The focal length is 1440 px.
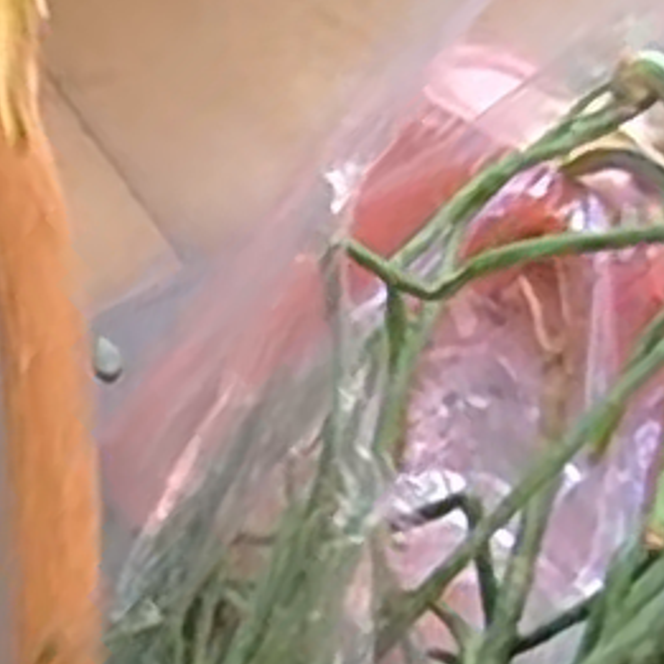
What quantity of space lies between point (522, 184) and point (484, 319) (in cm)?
8.9

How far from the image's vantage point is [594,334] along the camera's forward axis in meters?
0.56

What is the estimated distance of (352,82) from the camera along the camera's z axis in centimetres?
72.9

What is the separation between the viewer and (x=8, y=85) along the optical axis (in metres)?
0.20

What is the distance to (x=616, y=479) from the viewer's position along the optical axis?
1.776ft

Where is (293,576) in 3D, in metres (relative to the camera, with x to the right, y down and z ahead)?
(-0.013, 0.079, 0.475)

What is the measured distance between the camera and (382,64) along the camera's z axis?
2.430 feet

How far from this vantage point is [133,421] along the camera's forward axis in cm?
62.9

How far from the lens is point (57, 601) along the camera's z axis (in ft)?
0.79

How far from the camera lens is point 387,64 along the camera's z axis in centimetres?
73.9

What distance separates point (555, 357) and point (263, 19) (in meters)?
0.31

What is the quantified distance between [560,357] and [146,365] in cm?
18.9

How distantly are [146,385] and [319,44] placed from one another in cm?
22.8

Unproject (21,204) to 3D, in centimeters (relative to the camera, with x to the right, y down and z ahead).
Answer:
(-4.6, -1.9, 21.0)

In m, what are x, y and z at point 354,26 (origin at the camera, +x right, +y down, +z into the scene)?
(0.012, -0.163, 0.765)

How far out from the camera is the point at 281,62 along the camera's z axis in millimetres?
750
